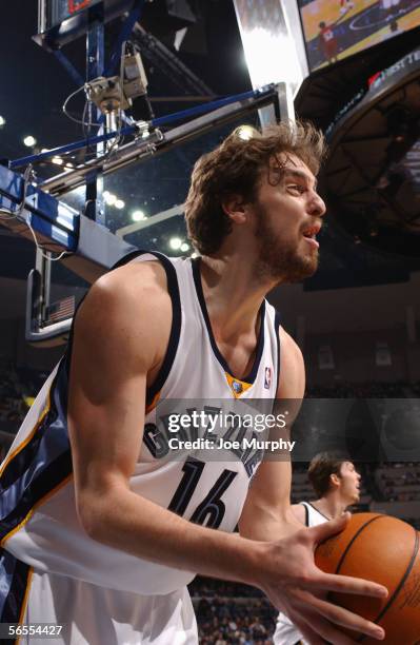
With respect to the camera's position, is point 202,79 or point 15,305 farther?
point 15,305

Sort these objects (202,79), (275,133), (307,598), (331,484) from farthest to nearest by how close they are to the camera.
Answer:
(202,79) → (331,484) → (275,133) → (307,598)

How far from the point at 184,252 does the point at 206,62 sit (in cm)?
918

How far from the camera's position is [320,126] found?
8.70 metres

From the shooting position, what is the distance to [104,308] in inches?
60.8

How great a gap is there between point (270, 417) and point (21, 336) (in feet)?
52.8

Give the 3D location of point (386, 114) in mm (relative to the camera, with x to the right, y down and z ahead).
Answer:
(2182, -2565, 7652)

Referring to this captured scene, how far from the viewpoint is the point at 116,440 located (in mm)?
1408

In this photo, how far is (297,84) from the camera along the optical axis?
6.57 metres

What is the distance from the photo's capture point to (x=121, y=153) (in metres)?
4.16

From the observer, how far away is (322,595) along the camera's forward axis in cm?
107

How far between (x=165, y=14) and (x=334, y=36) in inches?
127

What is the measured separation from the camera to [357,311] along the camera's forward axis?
17.9m

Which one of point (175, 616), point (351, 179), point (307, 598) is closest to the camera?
point (307, 598)

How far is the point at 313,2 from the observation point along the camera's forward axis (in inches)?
255

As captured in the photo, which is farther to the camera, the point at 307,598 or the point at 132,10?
the point at 132,10

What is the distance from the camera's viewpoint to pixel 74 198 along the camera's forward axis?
164 inches

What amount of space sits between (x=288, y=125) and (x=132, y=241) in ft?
6.79

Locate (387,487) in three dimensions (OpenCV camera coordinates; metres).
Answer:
(4.10, 3.80, 14.29)

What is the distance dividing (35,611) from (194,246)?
4.19 ft

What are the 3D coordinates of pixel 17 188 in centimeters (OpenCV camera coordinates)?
(-106, -74, 341)

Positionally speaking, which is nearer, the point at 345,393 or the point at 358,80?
the point at 358,80

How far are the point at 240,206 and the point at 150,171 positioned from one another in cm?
258
